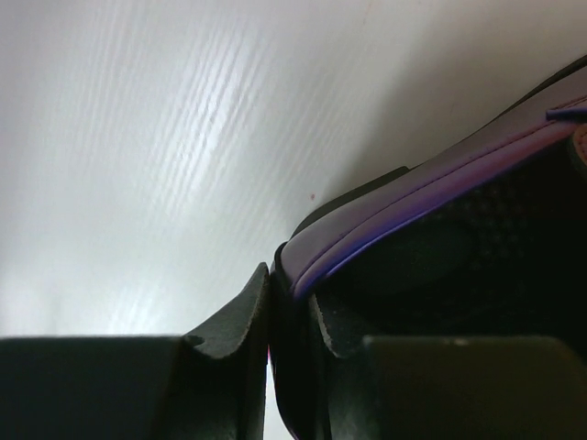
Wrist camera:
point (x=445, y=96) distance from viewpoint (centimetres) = 18.2
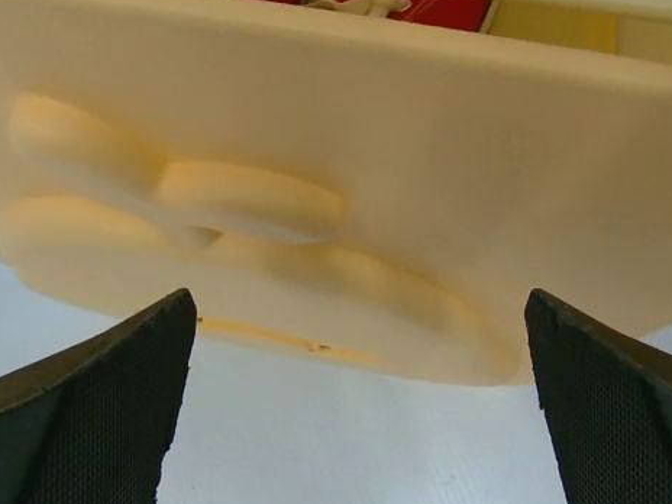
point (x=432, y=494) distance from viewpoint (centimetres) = 38.9
